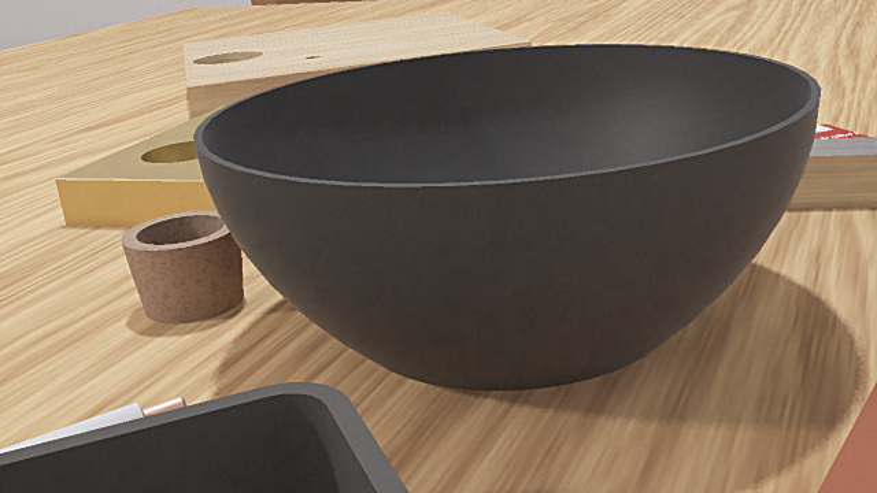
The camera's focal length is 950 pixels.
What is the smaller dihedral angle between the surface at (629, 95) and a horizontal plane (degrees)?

roughly 75°

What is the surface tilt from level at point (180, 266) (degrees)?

roughly 85°

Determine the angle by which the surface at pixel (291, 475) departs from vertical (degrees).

roughly 0°

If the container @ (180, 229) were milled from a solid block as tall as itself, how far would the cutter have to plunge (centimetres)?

roughly 2 cm

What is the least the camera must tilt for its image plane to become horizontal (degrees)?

roughly 70°

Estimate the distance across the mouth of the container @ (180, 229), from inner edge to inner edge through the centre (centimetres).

roughly 3 cm

